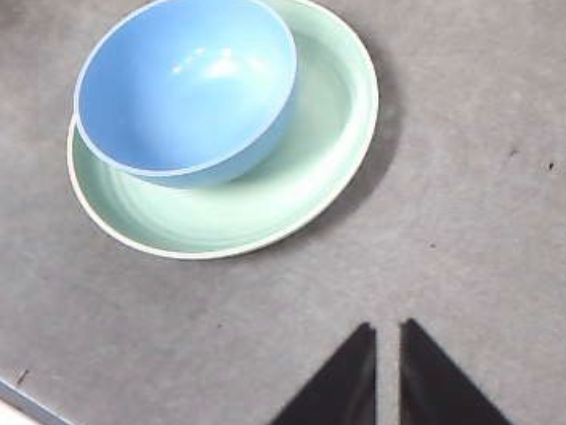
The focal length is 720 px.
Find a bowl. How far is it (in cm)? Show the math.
Pixel: (185, 87)
Edges: (76, 89), (294, 89)
Size in pixels = 294 − 76 = 218 px
Physical size ≈ 13.3 cm
Depth = focal length × physical size / size in pixels = 720 × 13.3 / 218 = 43.9 cm
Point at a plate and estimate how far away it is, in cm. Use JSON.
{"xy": [238, 215], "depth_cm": 43.7}
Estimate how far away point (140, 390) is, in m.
0.40
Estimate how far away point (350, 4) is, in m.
0.52
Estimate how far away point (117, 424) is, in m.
0.39
